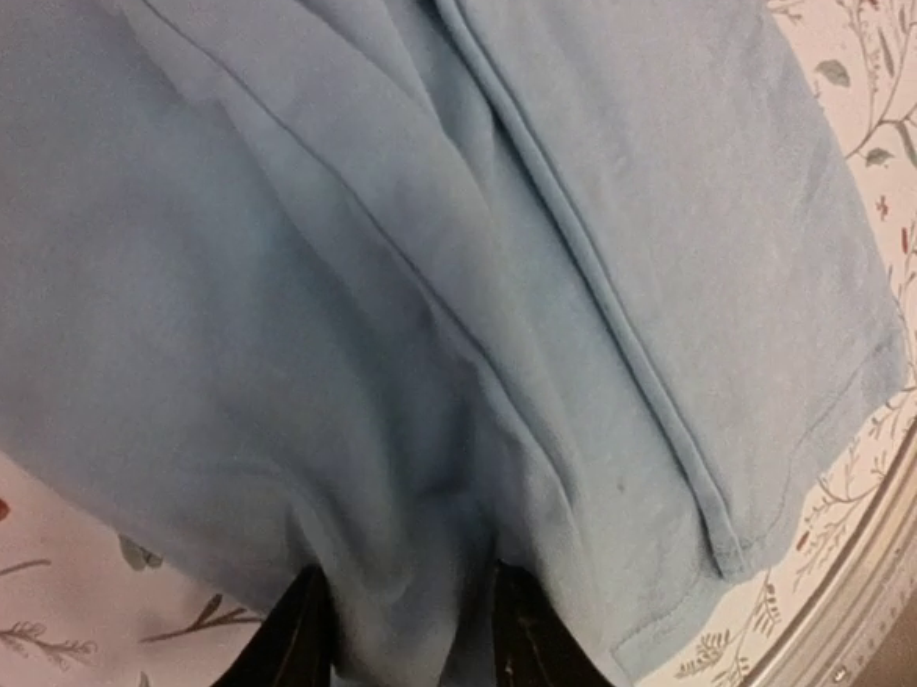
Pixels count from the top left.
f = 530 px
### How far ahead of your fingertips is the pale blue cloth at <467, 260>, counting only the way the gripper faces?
1.2 cm

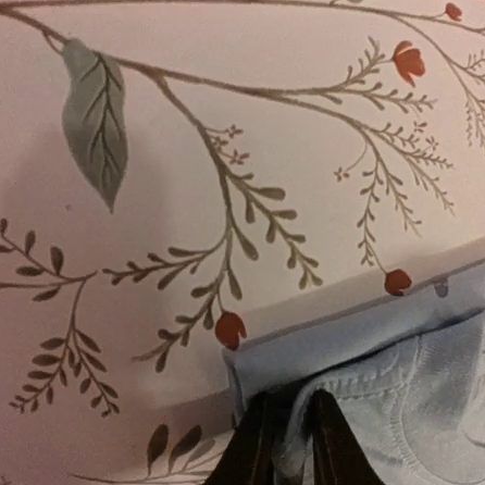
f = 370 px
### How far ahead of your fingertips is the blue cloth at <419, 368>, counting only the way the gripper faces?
1.6 cm

